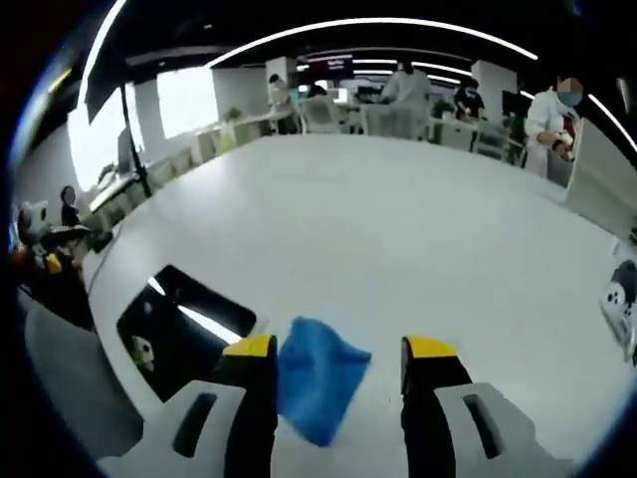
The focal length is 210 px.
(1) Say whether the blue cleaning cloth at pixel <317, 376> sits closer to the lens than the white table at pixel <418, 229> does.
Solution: yes
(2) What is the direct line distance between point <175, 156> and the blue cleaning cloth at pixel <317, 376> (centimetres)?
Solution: 519.6cm
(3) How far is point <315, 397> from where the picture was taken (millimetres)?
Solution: 129mm
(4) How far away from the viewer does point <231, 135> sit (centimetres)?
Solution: 337.0cm
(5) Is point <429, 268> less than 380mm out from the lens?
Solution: yes
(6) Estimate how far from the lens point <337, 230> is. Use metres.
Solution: 0.337m
